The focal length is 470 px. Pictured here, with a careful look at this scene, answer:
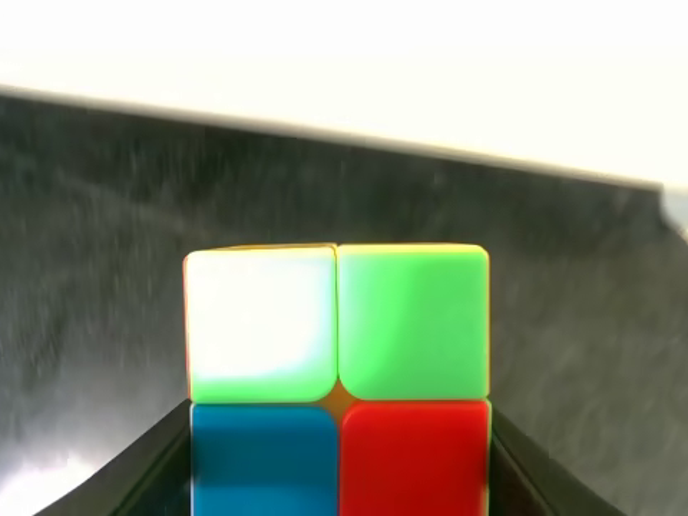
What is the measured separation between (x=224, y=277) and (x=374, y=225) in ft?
0.633

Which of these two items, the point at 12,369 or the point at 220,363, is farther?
the point at 12,369

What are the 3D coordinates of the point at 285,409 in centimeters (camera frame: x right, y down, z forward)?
(-1.0, 2.7, 8.3)

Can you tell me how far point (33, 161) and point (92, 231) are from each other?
0.049m

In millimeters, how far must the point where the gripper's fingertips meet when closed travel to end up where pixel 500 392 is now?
196

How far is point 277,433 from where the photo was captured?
8.2cm

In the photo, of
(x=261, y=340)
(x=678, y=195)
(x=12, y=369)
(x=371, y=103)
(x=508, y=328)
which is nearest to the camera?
(x=261, y=340)

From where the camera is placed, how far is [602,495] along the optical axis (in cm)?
26.5

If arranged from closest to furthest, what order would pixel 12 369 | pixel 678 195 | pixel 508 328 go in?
pixel 12 369
pixel 508 328
pixel 678 195

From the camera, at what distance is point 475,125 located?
0.198 meters

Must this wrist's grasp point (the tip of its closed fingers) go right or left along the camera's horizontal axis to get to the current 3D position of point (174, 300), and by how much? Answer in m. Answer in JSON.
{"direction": "left", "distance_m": 0.088}

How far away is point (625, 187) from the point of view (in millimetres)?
314

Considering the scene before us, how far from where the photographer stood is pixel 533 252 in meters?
0.290

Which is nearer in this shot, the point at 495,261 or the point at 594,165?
the point at 594,165

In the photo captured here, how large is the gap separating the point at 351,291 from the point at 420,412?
0.080 feet

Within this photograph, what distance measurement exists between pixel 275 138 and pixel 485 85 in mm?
122

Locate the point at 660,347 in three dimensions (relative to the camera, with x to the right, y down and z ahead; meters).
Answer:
(0.197, 0.056, 0.292)

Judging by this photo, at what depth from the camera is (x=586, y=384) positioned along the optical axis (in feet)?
0.912

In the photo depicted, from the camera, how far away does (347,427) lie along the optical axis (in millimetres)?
82

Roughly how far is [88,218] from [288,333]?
20.3 centimetres

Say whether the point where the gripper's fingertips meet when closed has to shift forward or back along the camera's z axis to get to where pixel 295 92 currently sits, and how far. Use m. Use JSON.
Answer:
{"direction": "forward", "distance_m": 0.087}

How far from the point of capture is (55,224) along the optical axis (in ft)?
0.784

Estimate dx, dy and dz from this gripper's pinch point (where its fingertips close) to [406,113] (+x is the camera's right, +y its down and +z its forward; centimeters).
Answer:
(2.6, -9.0, 9.4)

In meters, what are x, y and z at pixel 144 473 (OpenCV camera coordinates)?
(-0.030, 0.032, 0.070)

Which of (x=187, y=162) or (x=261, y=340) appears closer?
(x=261, y=340)

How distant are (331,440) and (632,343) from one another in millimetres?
276

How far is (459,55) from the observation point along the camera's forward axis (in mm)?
206
